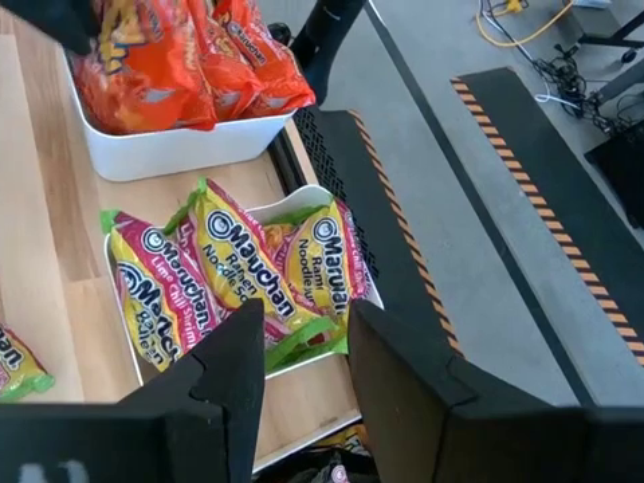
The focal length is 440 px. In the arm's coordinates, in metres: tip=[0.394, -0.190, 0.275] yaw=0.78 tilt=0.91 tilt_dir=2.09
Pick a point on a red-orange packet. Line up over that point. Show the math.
Red-orange packet: pixel (286, 94)
Going straight down, the gripper lands at: (168, 429)
Error right in the picture: about 0.057 m
Error up in the picture: about 0.263 m
Picture right, in the arm's axes = (cos(yaw), sin(yaw)) = (cos(0.78), sin(0.78)) = (0.711, 0.703)
Picture up, in the arm's axes = (-sin(yaw), cos(yaw)) = (-0.703, 0.711)
Move = error right * picture right + error up * picture up = 0.057 * (0.711, 0.703) + 0.263 * (-0.703, 0.711) = (-0.144, 0.227) m
New position = tip + move = (0.394, -0.190) + (-0.144, 0.227) = (0.250, 0.037) m
Distance to move = sqrt((-0.144)^2 + 0.227^2) = 0.269 m
Already lined up (within 0.02 m)? 0.269 >= 0.02, so no
